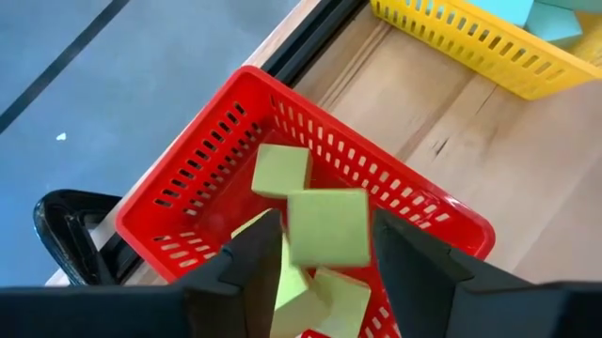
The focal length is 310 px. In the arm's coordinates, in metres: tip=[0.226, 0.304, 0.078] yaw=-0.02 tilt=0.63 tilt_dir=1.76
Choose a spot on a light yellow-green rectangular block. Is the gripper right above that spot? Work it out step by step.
Light yellow-green rectangular block: pixel (299, 308)
Where the gripper would land: (340, 237)
Offset right in the image ≈ -0.018 m
Offset up in the image ≈ -0.034 m
Image right, in the arm's axes = (cos(yaw), sin(yaw)) = (cos(-0.02), sin(-0.02)) = (1.000, -0.020)
Image up, in the arm's axes = (-sin(yaw), cos(yaw)) = (0.020, 1.000)
Move = offset right × image right + offset up × image up = -0.018 × (1.000, -0.020) + (-0.034) × (0.020, 1.000) = (-0.019, -0.034) m
Target = tip + move = (0.226, 0.304) + (-0.019, -0.034) = (0.207, 0.270) m
Distance to move = √((-0.019)² + (-0.034)²) = 0.039 m
Lined up (within 0.02 m)? 0.039 ≥ 0.02, so no
